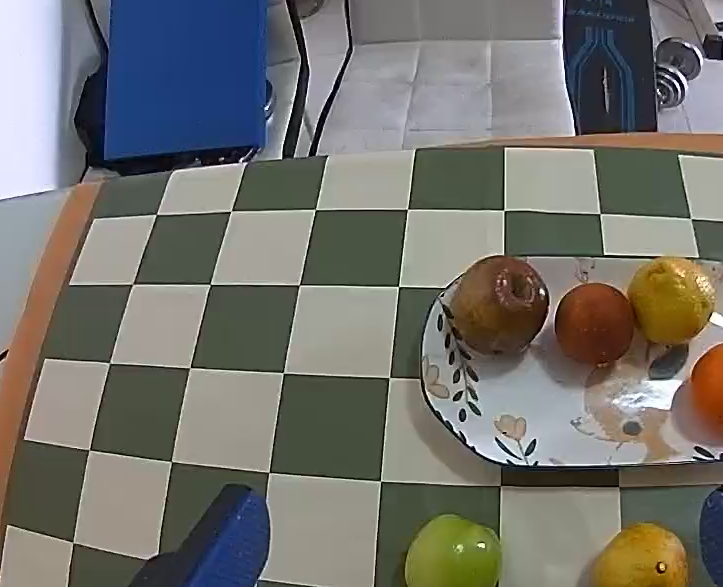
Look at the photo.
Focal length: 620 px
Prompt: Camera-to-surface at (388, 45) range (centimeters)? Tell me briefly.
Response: 110.0 cm from the camera.

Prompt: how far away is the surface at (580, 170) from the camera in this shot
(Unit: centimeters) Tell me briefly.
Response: Depth: 49.8 cm.

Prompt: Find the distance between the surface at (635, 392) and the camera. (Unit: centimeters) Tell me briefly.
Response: Depth: 38.4 cm.

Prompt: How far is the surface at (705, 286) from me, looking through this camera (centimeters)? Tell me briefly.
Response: Depth: 35.9 cm.

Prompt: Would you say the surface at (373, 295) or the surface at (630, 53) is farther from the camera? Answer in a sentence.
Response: The surface at (630, 53) is the more distant one.

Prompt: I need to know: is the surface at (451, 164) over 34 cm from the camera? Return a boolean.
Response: True

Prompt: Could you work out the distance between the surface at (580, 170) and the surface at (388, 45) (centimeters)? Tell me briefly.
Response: About 71.7 cm, straight-line.

